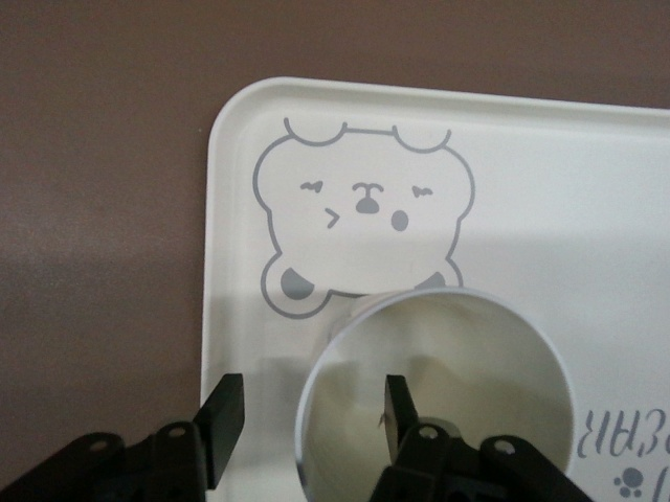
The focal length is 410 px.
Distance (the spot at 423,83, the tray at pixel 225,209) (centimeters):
11
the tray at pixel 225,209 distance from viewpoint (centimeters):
18
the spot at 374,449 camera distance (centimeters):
17
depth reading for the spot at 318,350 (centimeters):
18
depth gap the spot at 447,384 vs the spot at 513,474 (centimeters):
9
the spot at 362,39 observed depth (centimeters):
19
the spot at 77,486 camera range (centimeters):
9
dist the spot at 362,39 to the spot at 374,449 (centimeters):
19
